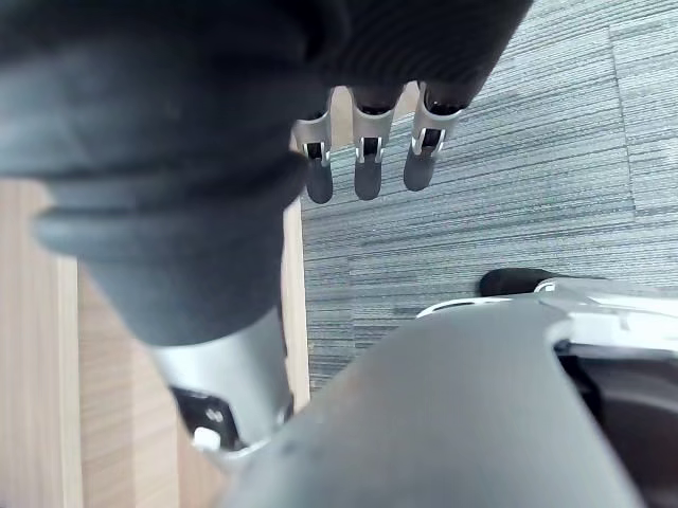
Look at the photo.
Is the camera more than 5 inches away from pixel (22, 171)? No.
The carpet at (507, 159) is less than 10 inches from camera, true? No.
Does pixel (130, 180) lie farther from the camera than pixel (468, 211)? No.
